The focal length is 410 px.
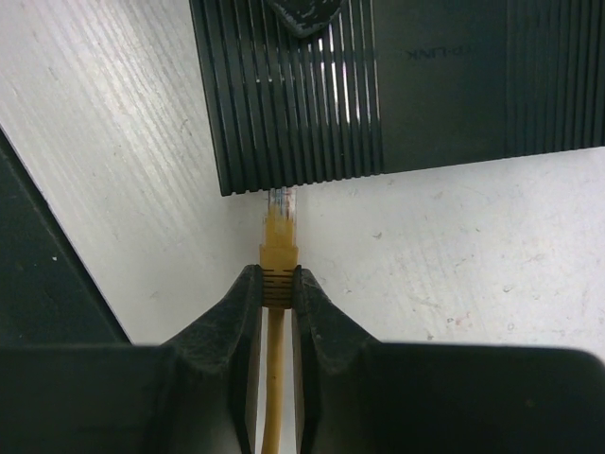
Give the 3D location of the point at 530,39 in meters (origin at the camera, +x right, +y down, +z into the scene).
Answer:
(0.066, -0.054, 0.121)

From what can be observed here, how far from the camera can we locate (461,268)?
6.55 inches

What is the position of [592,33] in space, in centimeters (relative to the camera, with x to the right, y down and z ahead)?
(8.4, -5.6, 12.2)

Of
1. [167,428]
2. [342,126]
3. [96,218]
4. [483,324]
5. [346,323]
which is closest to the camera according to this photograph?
[167,428]

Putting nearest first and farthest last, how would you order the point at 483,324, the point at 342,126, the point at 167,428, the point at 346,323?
the point at 167,428
the point at 346,323
the point at 342,126
the point at 483,324

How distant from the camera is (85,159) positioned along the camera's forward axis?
0.467 ft

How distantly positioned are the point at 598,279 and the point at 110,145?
0.655 ft

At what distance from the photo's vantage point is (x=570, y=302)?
6.88 inches

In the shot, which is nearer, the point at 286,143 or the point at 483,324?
the point at 286,143

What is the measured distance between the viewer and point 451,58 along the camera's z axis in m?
0.120

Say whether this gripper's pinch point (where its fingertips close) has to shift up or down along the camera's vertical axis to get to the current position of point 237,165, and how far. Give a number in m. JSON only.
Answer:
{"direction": "up", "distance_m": 0.037}

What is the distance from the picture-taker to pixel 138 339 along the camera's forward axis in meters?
0.161

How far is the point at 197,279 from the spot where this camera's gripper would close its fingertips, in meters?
0.033

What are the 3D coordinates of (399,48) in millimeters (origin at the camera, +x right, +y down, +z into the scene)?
(28, -51, 117)

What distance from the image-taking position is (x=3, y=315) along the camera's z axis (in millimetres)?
153

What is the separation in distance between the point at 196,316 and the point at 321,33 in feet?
0.366

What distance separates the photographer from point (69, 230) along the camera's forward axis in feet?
0.485

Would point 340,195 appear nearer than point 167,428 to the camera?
No

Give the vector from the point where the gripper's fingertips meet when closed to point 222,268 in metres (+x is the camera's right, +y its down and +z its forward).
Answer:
(-0.021, -0.002, 0.008)

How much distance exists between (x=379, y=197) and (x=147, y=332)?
0.105 m

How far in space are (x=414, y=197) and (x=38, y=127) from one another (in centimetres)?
13.8

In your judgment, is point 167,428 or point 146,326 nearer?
point 167,428

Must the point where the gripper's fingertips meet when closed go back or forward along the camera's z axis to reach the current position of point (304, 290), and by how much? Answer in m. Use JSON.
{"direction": "back", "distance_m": 0.034}

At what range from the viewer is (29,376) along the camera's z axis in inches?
1.21

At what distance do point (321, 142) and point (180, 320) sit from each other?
0.091 metres

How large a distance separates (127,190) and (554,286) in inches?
6.84

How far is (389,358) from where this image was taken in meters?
0.033
